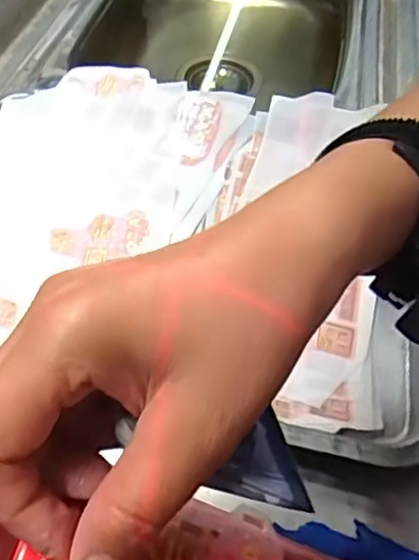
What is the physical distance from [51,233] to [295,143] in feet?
0.717

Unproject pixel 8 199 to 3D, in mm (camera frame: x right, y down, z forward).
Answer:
(-161, -64, 487)

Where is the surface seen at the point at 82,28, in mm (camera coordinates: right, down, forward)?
(-146, -291, 687)

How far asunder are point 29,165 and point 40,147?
26mm

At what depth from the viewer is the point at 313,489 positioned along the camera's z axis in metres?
0.371

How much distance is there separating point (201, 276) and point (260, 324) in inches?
0.86

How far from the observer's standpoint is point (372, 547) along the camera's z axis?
1.029ft

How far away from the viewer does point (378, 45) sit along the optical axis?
668mm

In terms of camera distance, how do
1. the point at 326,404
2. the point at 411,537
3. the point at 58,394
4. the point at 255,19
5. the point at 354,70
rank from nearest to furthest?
the point at 58,394 < the point at 411,537 < the point at 326,404 < the point at 354,70 < the point at 255,19

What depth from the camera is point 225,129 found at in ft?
1.788

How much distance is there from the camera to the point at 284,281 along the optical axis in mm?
200

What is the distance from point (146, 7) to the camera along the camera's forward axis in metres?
0.923

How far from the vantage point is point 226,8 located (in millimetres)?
785

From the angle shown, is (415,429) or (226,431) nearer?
(226,431)

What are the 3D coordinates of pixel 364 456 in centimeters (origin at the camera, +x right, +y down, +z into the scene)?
(7.8, 8.8, 36.2)

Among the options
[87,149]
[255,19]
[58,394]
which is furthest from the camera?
[255,19]

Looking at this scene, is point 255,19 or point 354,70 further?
point 255,19

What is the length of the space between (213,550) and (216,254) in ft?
0.313

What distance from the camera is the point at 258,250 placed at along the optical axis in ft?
0.668

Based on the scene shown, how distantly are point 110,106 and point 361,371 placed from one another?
31.1 centimetres

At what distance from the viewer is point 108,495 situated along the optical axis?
0.191 meters

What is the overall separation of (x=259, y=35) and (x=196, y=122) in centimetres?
30.5

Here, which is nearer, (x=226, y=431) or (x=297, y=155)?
(x=226, y=431)
